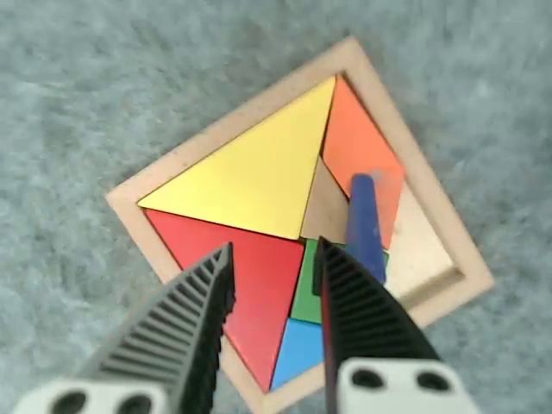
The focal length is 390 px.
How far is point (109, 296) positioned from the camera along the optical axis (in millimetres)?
160

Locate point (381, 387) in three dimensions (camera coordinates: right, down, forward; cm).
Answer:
(2.1, 3.4, 7.1)

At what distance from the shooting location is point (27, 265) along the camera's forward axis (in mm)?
157

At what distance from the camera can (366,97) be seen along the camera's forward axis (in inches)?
5.31

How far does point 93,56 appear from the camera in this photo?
136 millimetres

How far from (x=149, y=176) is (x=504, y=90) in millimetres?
133

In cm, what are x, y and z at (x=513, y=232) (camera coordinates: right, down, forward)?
(9.6, 1.2, 15.4)

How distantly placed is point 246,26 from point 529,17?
0.322 ft

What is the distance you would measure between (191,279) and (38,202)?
0.266 feet

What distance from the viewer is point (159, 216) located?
15.0 centimetres

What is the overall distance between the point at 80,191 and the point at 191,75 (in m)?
0.060

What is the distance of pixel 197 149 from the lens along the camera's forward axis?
14.3 centimetres

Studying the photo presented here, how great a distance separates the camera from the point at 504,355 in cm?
16.7

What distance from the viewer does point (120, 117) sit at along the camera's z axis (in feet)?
0.461

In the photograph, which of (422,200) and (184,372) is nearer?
(184,372)

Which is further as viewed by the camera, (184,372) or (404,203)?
(404,203)

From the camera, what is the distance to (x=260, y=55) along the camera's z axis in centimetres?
13.6

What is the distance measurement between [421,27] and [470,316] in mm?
115

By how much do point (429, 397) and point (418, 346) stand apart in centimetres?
1.5

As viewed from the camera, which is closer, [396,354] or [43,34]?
[396,354]

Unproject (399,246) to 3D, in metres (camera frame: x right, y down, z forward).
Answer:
(0.051, 0.017, 0.150)
